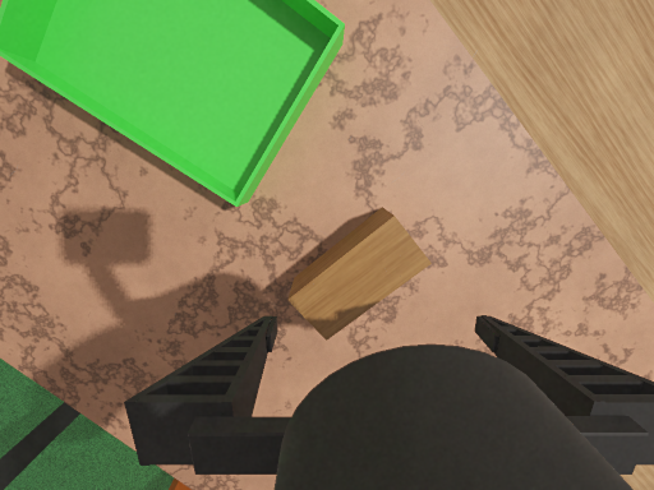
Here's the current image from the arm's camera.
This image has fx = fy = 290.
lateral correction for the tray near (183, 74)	left
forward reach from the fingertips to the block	48 mm
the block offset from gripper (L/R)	5 mm left
